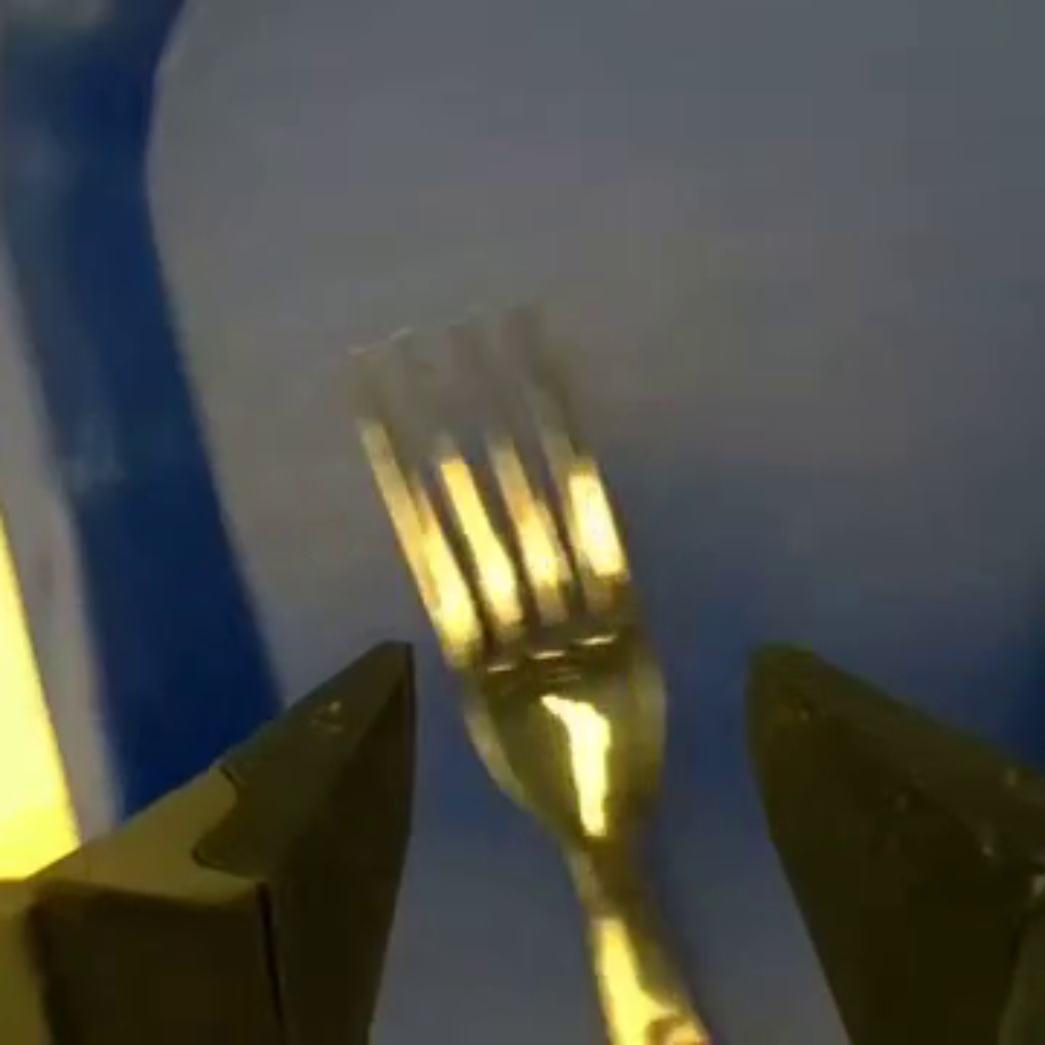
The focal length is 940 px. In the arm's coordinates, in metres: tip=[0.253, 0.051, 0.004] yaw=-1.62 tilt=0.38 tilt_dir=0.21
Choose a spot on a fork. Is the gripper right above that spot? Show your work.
Fork: at (518, 622)
Going straight down, the gripper lands at: (583, 678)
Offset right in the image ≈ -0.008 m
Offset up in the image ≈ 0.008 m
Image right, in the arm's axes = (cos(yaw), sin(yaw)) = (cos(-1.62), sin(-1.62)) = (-0.049, -0.999)
Image up, in the arm's axes = (-sin(yaw), cos(yaw)) = (0.999, -0.049)
Move = offset right * image right + offset up * image up = -0.008 * (-0.049, -0.999) + 0.008 * (0.999, -0.049) = (0.008, 0.008) m
Target = tip + move = (0.253, 0.051) + (0.008, 0.008) = (0.261, 0.059) m
Length of the move = sqrt(0.008^2 + 0.008^2) = 0.011 m
Lined up (within 0.02 m)? 0.011 < 0.02, so yes
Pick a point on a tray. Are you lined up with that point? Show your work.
Tray: at (68, 436)
Going straight down, the gripper lands at: (583, 678)
Offset right in the image ≈ -0.066 m
Offset up in the image ≈ 0.032 m
Image right, in the arm's axes = (cos(yaw), sin(yaw)) = (cos(-1.62), sin(-1.62)) = (-0.049, -0.999)
Image up, in the arm's axes = (-sin(yaw), cos(yaw)) = (0.999, -0.049)
Move = offset right * image right + offset up * image up = -0.066 * (-0.049, -0.999) + 0.032 * (0.999, -0.049) = (0.035, 0.064) m
Target = tip + move = (0.253, 0.051) + (0.035, 0.064) = (0.288, 0.115) m
Length of the move = sqrt(0.035^2 + 0.064^2) = 0.073 m
Lined up (within 0.02 m)? 0.073 >= 0.02, so no
